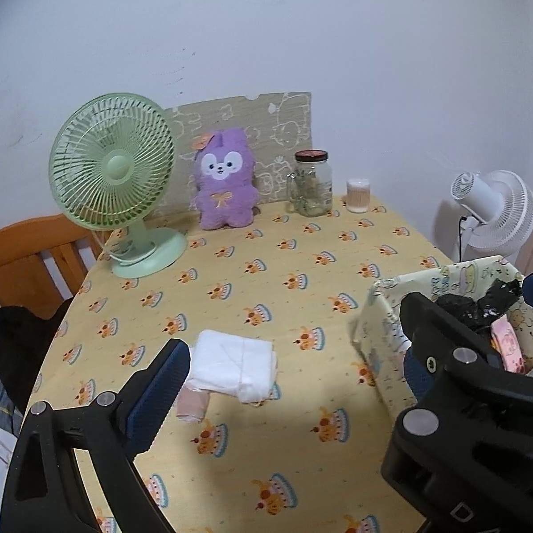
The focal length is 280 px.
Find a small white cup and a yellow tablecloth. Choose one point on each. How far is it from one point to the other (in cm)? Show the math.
Small white cup: pixel (358, 195), depth ~ 59.9 cm
Yellow tablecloth: pixel (256, 293), depth ~ 40.1 cm
Gap across the image ~ 28.1 cm
Depth gap = 59.9 - 40.1 = 19.8 cm
Total distance = sqrt(gap across the image**2 + depth gap**2) = sqrt(28.1**2 + 19.8**2) = 34.4 cm
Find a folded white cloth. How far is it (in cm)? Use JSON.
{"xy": [236, 366], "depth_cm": 26.0}
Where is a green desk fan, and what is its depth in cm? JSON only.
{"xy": [114, 172], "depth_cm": 30.9}
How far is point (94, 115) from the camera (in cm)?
26.3
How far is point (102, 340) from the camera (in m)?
0.320
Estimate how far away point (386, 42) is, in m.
0.503
